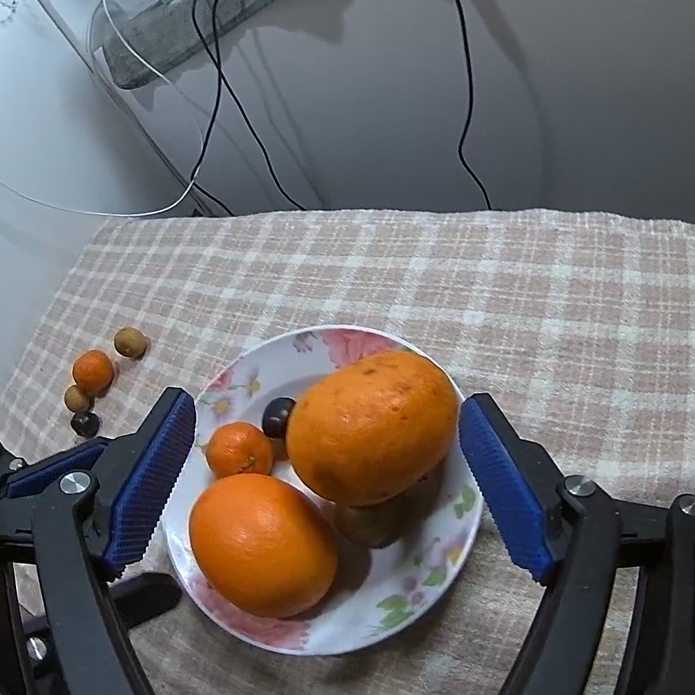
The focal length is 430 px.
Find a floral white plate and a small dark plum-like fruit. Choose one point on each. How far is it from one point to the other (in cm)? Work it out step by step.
Floral white plate: at (384, 589), depth: about 15.9 cm
Small dark plum-like fruit: at (276, 416), depth: about 23.5 cm
Difference in the image plane: about 8.4 cm
Depth difference = 23.5 - 15.9 = 7.6 cm
Total distance = sqrt(difference in the image plane^2 + depth difference^2) = sqrt(8.4^2 + 7.6^2) = 11.3 cm
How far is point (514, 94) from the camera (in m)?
0.345
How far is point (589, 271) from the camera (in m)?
0.228
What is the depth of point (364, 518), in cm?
17.4
